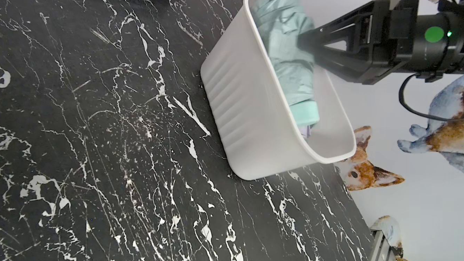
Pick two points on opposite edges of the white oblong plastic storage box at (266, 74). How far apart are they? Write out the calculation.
Real size ~ 21.0 cm
Opposite edges: (243, 2), (297, 167)
Apparent size = sqrt((297 - 243)**2 + (167 - 2)**2) = 174 px
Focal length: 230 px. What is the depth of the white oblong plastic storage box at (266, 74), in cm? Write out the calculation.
Depth = focal length * real size / apparent size = 230 * 21.0 / 174 = 27.8 cm
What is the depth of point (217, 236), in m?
0.31
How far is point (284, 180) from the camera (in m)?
0.44
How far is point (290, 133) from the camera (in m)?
0.26
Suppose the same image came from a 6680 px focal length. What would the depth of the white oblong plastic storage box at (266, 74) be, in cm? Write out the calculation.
Depth = focal length * real size / apparent size = 6680 * 21.0 / 174 = 806.2 cm
